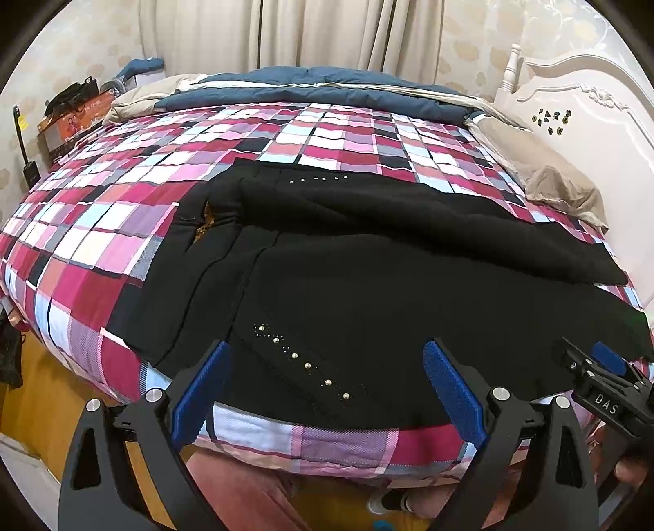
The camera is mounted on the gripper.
Prompt: Pick the nearer of the surface at (187,81) and the bed at (123,229).
Response: The bed at (123,229)

Prompt: Along the viewing direction, how far away is the surface at (332,145) (mm)?
Response: Roughly 449 millimetres

Prompt: Distance of the surface at (364,126) from the lens (mm)?
Response: Roughly 572 millimetres

Prompt: Roughly how far is the bed at (123,229) from the surface at (364,126) in the actual scene (mm)?
Response: Roughly 591 millimetres

Prompt: Say which is more distant from the camera: the surface at (260,124) or the surface at (235,254).
Response: The surface at (260,124)

Prompt: For this photo, is the surface at (294,409) or the surface at (524,325) closer to the camera?
Response: The surface at (294,409)

